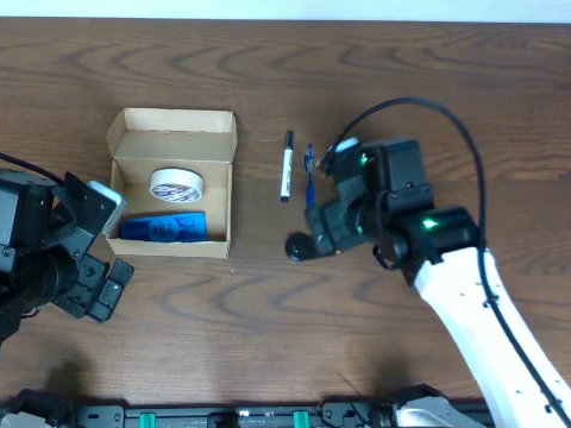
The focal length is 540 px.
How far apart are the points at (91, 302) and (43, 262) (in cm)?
7.5
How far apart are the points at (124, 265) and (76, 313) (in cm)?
6.7
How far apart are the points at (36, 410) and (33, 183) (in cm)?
36.2
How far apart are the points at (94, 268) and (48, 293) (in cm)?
5.6
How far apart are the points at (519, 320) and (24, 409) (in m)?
0.555
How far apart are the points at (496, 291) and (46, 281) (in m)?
0.405
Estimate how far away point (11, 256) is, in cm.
42.3
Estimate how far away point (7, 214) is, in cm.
41.8
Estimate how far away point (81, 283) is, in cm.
54.2
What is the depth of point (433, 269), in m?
0.507
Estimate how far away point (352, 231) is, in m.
0.700
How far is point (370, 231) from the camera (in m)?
0.640
